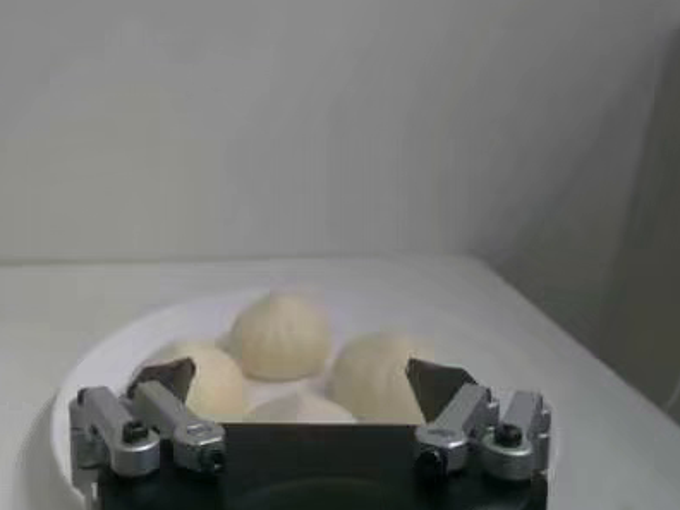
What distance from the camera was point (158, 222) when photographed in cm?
63.1

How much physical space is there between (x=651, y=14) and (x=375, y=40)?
1.018 ft

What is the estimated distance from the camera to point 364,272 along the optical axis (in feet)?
2.20

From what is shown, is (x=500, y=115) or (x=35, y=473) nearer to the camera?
(x=35, y=473)

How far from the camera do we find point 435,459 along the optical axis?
0.491 feet

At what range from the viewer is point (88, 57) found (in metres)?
0.56

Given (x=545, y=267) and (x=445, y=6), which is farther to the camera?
(x=545, y=267)

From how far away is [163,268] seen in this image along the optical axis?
0.65m

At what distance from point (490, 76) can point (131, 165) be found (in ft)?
1.35

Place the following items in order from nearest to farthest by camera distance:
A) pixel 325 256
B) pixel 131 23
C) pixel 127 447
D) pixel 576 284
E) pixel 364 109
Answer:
1. pixel 127 447
2. pixel 131 23
3. pixel 364 109
4. pixel 325 256
5. pixel 576 284

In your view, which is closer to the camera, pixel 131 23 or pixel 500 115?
pixel 131 23

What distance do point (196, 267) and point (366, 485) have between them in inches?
21.69

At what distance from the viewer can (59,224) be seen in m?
0.61

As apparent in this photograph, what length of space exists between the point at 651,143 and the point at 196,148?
53.9 centimetres

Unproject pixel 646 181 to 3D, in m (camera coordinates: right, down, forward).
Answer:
(0.371, -0.091, 0.727)

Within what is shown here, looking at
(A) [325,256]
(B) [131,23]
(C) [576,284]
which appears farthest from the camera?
(C) [576,284]

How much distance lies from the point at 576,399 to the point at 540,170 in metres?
0.31

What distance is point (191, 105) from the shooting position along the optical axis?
591 millimetres

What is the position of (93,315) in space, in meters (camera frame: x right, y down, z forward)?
(-0.248, 0.061, 0.543)

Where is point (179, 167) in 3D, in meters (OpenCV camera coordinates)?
(-0.181, -0.098, 0.612)

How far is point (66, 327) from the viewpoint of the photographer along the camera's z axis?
0.52 m

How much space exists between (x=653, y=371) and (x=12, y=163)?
876mm

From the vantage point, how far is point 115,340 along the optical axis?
43.6cm
